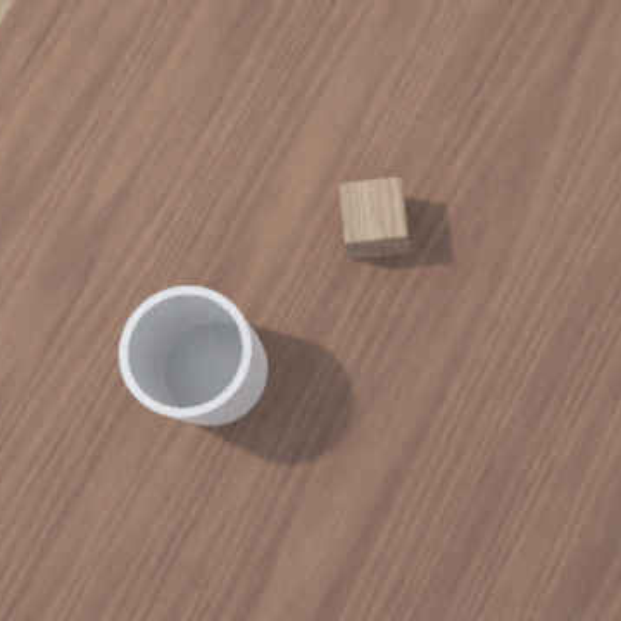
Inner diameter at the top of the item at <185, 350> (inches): 2.6 inches
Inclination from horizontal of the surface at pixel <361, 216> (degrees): 0 deg
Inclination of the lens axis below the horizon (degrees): 76 deg
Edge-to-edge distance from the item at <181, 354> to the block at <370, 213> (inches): 3.0 inches
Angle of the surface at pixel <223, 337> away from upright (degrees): 90 deg
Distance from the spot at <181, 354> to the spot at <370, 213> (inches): 5.9 inches
